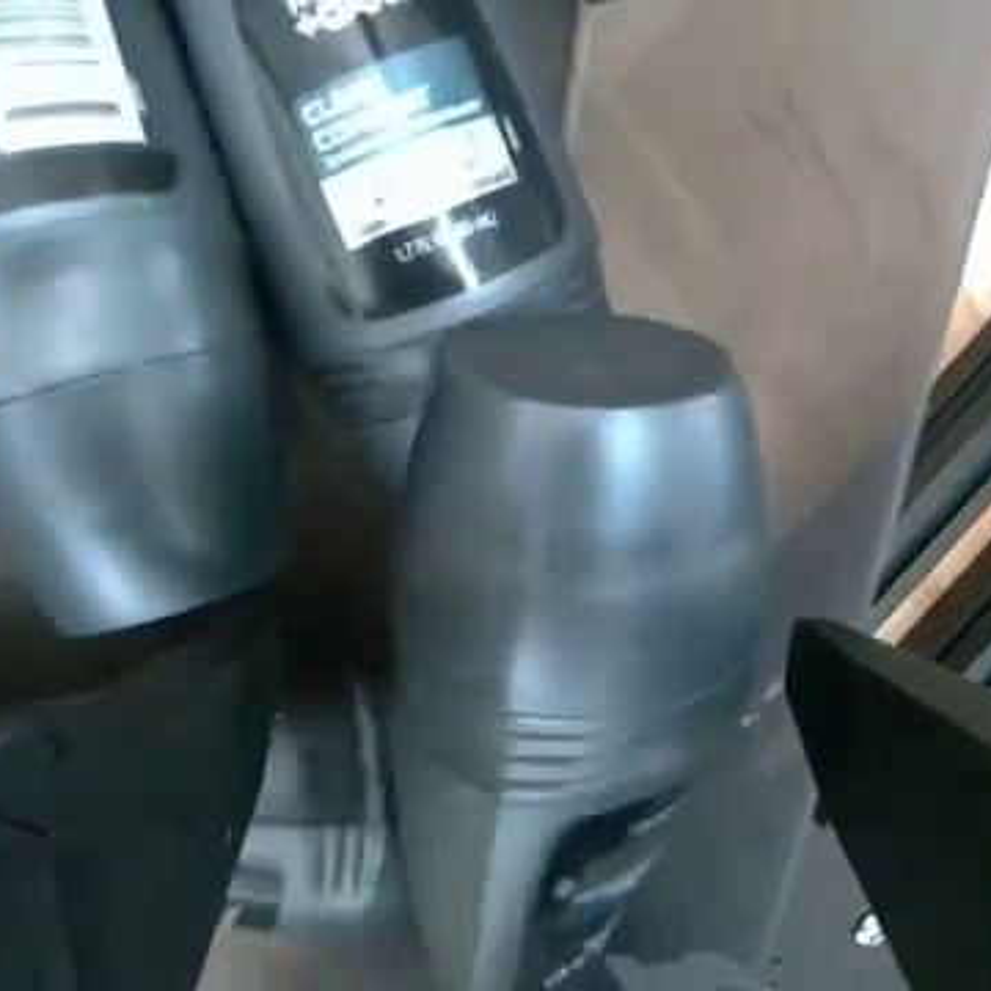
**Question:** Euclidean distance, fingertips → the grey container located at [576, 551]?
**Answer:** roughly 2.7 centimetres

